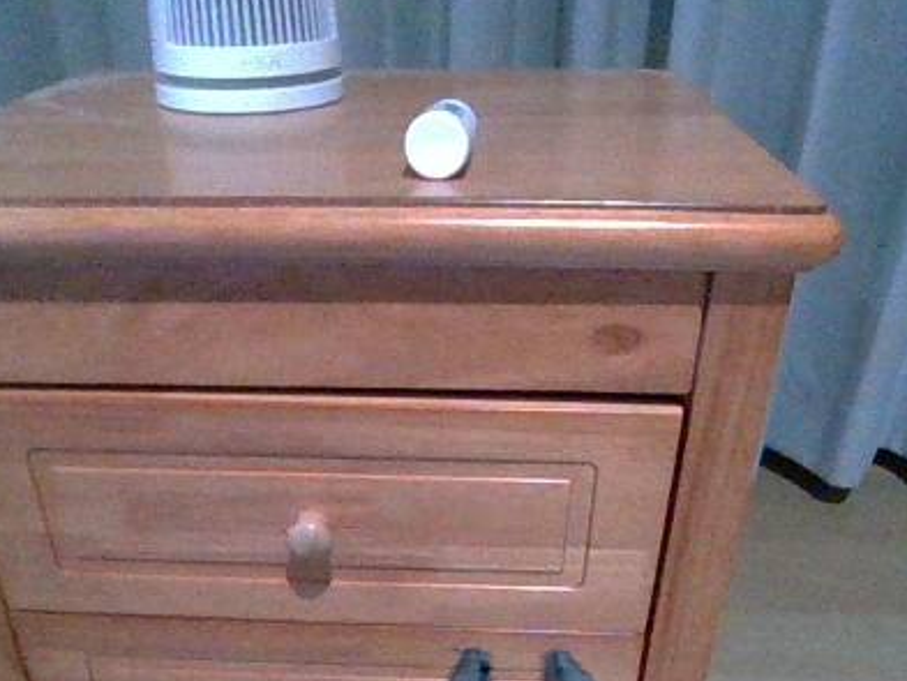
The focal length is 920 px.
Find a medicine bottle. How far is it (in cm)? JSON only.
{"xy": [439, 137], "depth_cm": 41.5}
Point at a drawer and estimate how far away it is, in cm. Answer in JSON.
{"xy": [308, 509], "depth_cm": 48.5}
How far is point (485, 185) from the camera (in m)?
0.41
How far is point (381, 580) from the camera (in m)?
0.51
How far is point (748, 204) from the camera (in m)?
0.39
